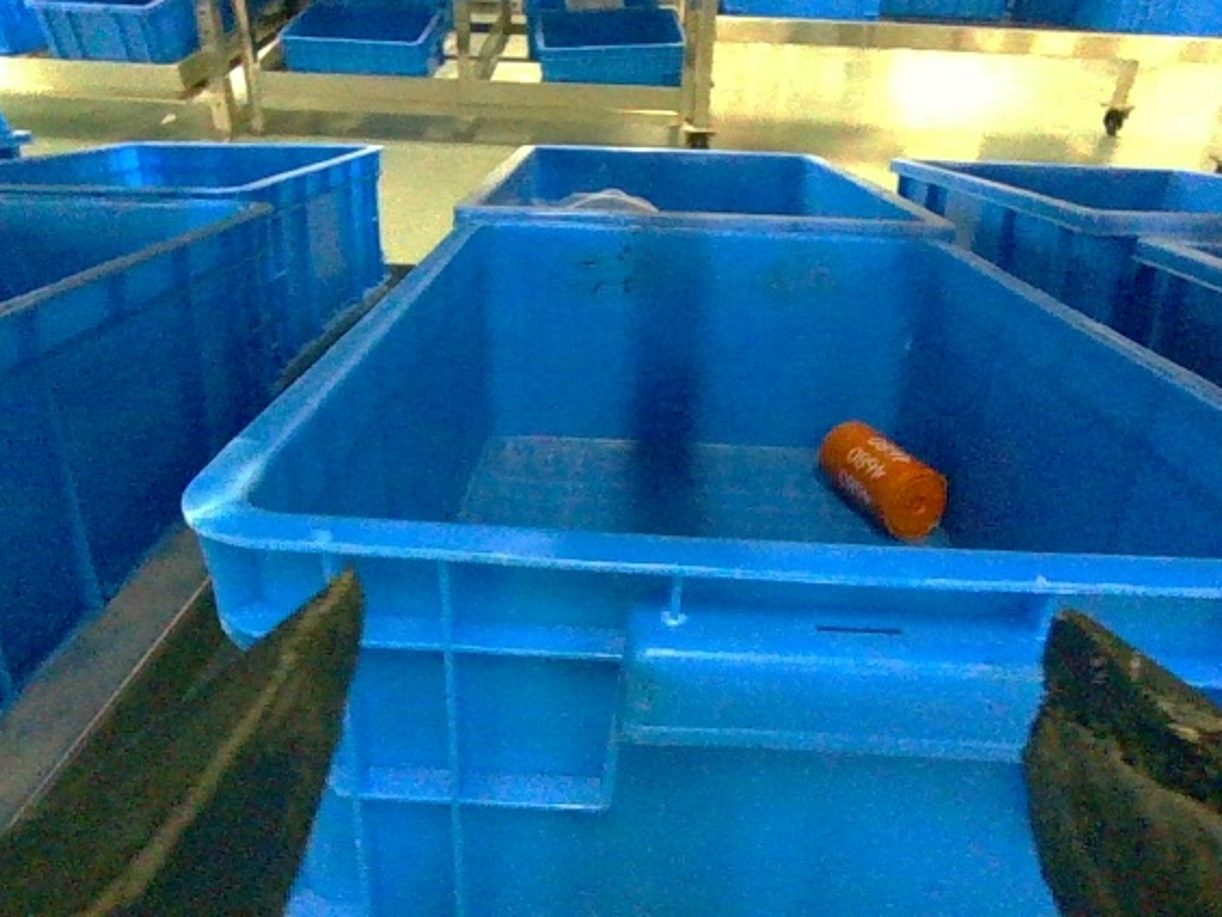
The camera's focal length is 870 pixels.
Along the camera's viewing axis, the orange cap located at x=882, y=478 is 50 centimeters out.
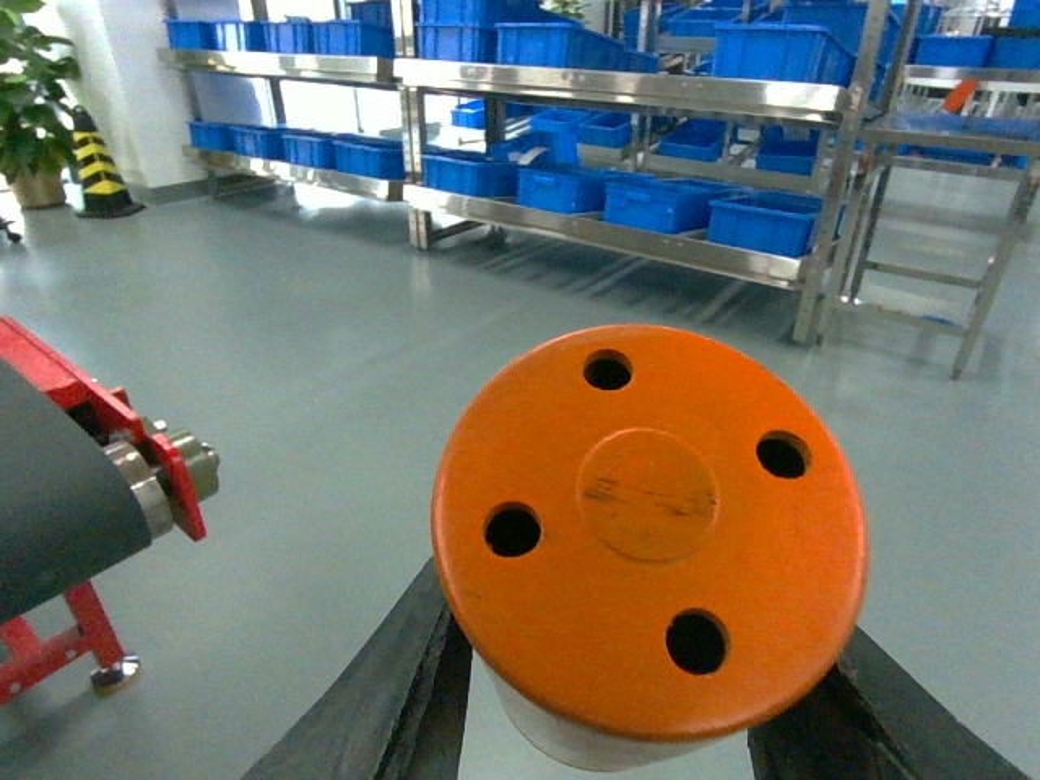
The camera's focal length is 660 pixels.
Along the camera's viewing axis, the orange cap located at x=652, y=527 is 6 centimeters out.
